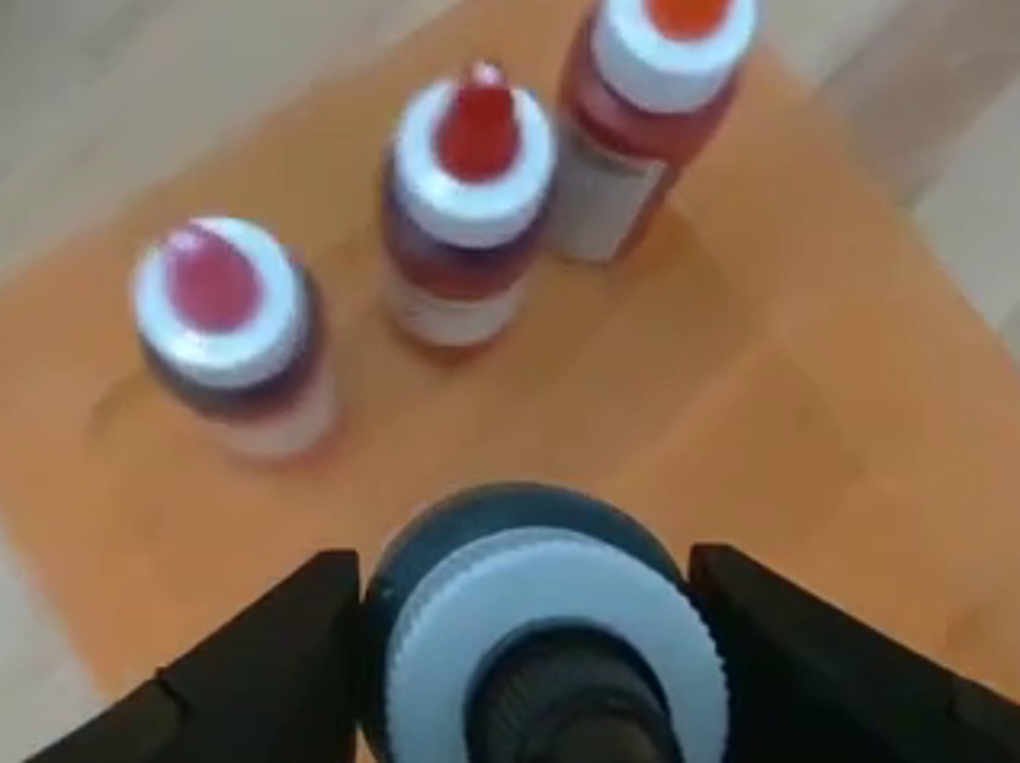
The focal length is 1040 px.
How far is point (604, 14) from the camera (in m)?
0.188
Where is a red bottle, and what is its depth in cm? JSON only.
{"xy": [665, 40], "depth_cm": 18.4}
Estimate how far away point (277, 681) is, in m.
0.075
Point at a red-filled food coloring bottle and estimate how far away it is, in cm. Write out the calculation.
Position in the image: (473, 149)
Edges: (387, 191), (540, 225)
Apparent size = sqrt((540 - 387)^2 + (225 - 191)^2) = 157 px
Actual size: about 2.8 cm
Distance from the camera = focal length * actual size / apparent size = 1040 * 2.8 / 157 = 18.5 cm
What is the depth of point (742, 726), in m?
0.087
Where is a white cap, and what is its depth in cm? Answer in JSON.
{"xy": [229, 360], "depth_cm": 17.4}
